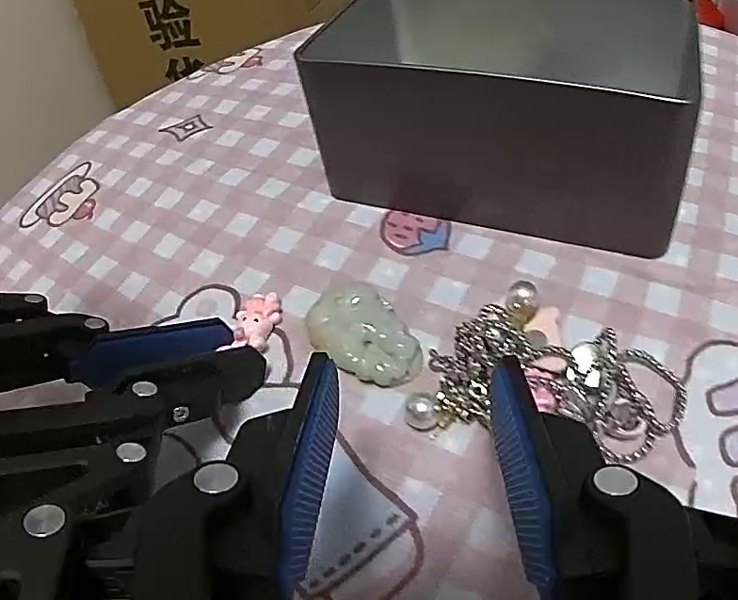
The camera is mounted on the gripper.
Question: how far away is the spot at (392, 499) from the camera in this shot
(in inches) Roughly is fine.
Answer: 6

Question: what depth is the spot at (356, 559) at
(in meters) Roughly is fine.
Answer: 0.15

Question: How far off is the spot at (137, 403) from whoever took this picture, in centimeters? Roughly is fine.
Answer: 14

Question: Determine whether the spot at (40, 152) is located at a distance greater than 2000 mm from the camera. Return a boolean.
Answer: False

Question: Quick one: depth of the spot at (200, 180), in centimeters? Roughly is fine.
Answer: 27

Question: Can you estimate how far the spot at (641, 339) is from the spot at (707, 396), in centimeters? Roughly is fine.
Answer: 3

